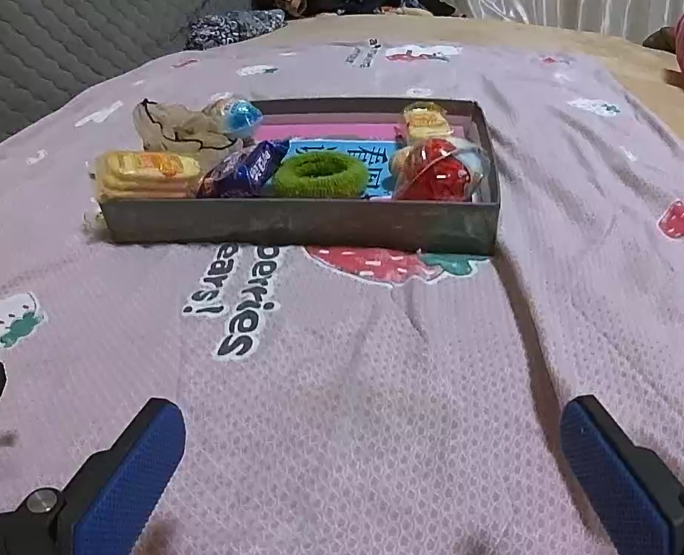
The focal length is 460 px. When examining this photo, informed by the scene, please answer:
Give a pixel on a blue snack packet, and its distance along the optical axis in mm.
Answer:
[243, 171], 317 mm

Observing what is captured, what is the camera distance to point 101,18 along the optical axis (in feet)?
2.767

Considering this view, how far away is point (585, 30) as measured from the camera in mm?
2066

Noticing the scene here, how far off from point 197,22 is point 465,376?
1.393 metres

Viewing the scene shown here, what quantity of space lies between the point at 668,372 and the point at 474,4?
8.120 feet

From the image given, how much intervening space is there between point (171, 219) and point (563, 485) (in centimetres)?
29.6

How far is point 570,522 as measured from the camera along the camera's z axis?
131 mm

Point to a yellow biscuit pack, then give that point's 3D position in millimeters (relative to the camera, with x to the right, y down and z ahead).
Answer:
(150, 174), at (-150, -79, 327)

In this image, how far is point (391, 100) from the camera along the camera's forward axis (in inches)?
17.95

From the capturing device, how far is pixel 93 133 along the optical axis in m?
0.538

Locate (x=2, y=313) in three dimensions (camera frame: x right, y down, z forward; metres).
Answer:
(-0.236, 0.026, 0.251)

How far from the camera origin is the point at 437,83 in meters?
0.566

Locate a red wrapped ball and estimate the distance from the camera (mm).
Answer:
(440, 174), 292 mm

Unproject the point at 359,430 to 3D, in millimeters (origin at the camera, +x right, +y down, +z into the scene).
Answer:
(6, 61, 174)

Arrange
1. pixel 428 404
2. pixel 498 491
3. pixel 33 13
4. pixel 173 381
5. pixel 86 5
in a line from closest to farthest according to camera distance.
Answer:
pixel 498 491, pixel 428 404, pixel 173 381, pixel 33 13, pixel 86 5

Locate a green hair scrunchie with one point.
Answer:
(321, 178)

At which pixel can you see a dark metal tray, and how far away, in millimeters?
(306, 226), 300 millimeters

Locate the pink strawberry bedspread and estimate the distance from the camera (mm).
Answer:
[417,419], 176 mm

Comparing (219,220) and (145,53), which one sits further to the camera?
(145,53)

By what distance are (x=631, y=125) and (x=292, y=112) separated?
0.407 metres

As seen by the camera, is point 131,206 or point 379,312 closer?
point 379,312

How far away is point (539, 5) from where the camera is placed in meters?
2.019

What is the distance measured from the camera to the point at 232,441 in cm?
17.3
